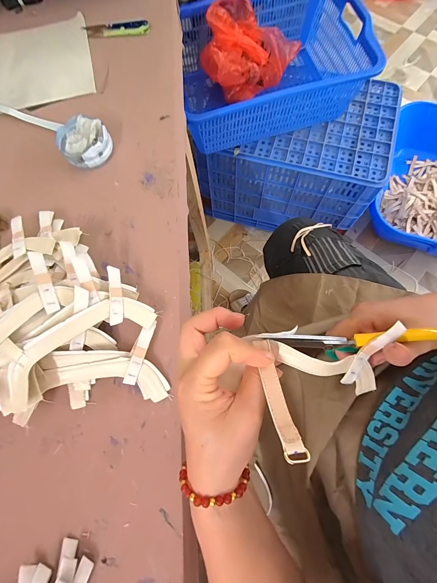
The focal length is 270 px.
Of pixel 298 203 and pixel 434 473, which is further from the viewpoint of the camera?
pixel 298 203

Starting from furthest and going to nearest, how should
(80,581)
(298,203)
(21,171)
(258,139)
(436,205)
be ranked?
1. (436,205)
2. (298,203)
3. (258,139)
4. (21,171)
5. (80,581)

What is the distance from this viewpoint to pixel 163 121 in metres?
0.412

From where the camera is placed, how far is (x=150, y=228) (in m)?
0.363

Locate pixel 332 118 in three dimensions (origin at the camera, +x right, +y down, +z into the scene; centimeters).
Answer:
(33.1, -50.1, 77.7)

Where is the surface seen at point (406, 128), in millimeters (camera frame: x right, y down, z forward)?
(736, -639, 1048)

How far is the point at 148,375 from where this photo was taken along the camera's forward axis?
0.300m

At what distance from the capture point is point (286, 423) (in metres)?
0.181

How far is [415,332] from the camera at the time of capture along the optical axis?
223 millimetres

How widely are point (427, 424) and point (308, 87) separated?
732 mm

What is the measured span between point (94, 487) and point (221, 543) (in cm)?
16.2

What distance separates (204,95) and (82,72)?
522 millimetres

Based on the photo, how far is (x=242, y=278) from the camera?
42.06 inches

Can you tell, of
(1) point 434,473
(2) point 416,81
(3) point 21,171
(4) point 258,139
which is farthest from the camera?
(2) point 416,81

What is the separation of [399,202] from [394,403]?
1031 millimetres

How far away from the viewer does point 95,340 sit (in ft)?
1.004

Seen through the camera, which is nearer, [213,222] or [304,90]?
[304,90]

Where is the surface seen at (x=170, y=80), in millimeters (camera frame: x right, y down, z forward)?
(-82, -361, 456)

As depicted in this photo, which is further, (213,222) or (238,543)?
(213,222)

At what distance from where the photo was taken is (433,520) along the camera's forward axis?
173 mm

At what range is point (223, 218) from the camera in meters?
1.128

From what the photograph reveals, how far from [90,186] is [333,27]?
2.834ft

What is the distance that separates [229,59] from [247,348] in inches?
32.08
